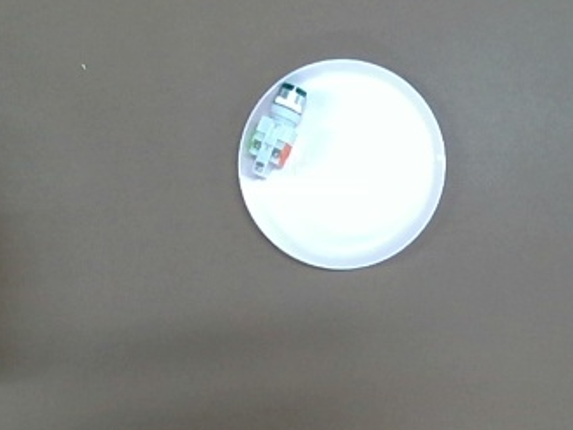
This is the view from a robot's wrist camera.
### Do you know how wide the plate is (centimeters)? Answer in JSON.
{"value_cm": 18.4}

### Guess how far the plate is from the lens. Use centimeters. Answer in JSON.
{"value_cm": 61.5}

